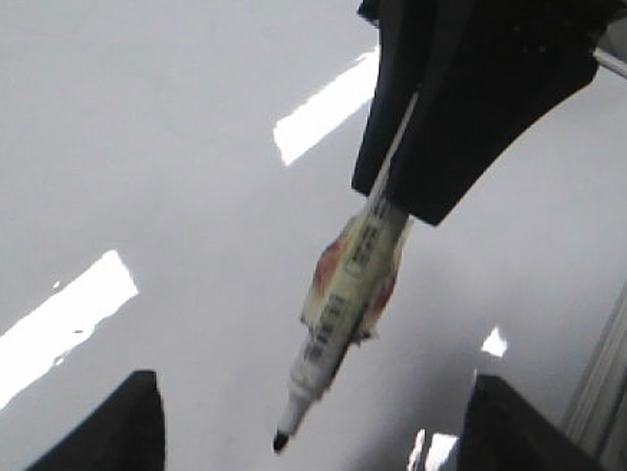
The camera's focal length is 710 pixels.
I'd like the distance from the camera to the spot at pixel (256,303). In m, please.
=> 0.330 metres.
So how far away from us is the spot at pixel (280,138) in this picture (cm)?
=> 40.6 centimetres.
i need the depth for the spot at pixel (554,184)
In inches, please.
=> 18.0 inches.
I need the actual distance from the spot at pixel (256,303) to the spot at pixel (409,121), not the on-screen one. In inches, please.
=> 5.7 inches.
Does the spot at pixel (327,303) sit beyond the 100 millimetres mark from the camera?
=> Yes.
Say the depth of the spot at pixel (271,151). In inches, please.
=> 15.6 inches.
